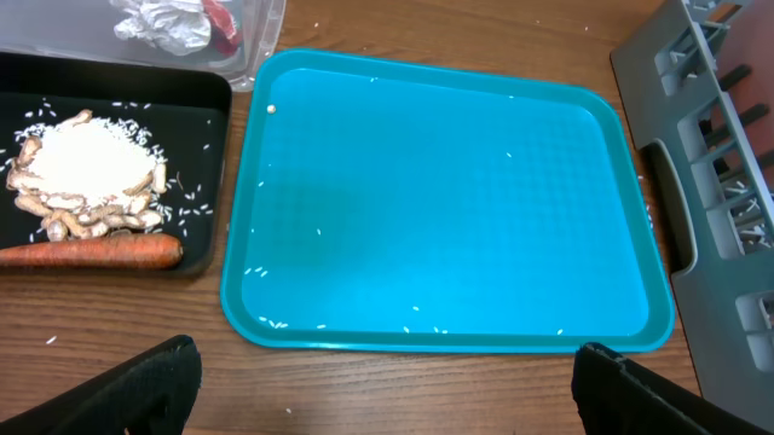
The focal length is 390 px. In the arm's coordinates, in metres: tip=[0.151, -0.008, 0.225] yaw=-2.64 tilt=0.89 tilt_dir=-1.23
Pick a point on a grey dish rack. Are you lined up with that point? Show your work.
Grey dish rack: at (718, 206)
Going straight down, the gripper lands at: (327, 381)
Error right in the picture ~ 0.353 m
Error up in the picture ~ 0.158 m
Picture right, in the arm's axes = (cos(yaw), sin(yaw)) = (cos(-2.64), sin(-2.64)) = (-0.877, -0.481)
Picture up, in the arm's axes = (-sin(yaw), cos(yaw)) = (0.481, -0.877)
Move = error right * picture right + error up * picture up = 0.353 * (-0.877, -0.481) + 0.158 * (0.481, -0.877) = (-0.234, -0.308) m
Target = tip + move = (0.151, -0.008) + (-0.234, -0.308) = (-0.083, -0.316) m
Distance to move = sqrt((-0.234)**2 + (-0.308)**2) = 0.387 m
Lined up (within 0.02 m)? 0.387 >= 0.02, so no
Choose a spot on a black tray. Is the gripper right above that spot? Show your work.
Black tray: at (79, 85)
Going straight down, the gripper lands at: (327, 381)
Error right in the picture ~ -0.240 m
Error up in the picture ~ 0.241 m
Picture right, in the arm's axes = (cos(yaw), sin(yaw)) = (cos(-2.64), sin(-2.64)) = (-0.877, -0.481)
Picture up, in the arm's axes = (-sin(yaw), cos(yaw)) = (0.481, -0.877)
Move = error right * picture right + error up * picture up = -0.240 * (-0.877, -0.481) + 0.241 * (0.481, -0.877) = (0.326, -0.096) m
Target = tip + move = (0.151, -0.008) + (0.326, -0.096) = (0.477, -0.104) m
Distance to move = sqrt(0.326**2 + (-0.096)**2) = 0.340 m
Lined up (within 0.02 m)? 0.340 >= 0.02, so no
